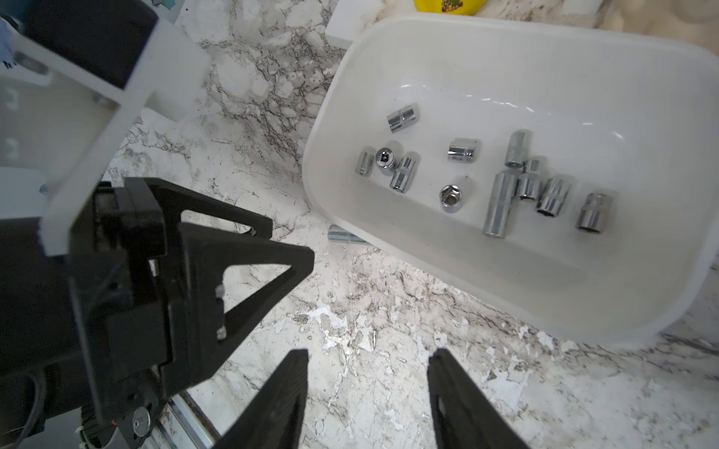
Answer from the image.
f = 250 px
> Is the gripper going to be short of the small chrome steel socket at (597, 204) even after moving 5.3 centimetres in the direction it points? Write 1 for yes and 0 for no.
1
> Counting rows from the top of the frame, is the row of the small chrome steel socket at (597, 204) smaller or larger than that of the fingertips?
smaller
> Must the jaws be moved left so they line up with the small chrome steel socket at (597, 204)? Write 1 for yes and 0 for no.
0
